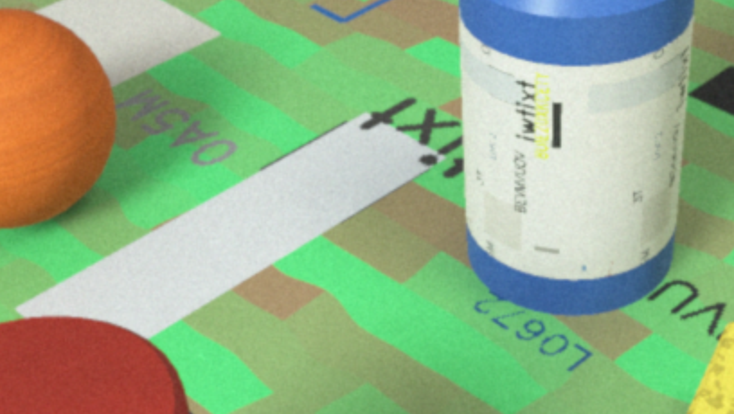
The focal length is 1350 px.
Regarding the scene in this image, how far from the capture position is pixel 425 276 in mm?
440

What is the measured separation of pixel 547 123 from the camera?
0.38 m

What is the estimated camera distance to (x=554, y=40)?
0.36m

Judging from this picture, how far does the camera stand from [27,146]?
0.43m

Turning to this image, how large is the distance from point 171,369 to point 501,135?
0.16m

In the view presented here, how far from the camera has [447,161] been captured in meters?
0.49

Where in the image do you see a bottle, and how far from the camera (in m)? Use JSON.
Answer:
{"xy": [574, 63], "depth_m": 0.364}

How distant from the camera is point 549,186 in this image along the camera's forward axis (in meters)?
0.39

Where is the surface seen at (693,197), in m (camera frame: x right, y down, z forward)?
(0.112, -0.003, 0.463)

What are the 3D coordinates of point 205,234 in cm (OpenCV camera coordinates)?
(-5.5, 1.0, 46.6)

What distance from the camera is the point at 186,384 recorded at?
1.341 ft

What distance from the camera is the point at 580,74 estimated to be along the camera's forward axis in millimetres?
366
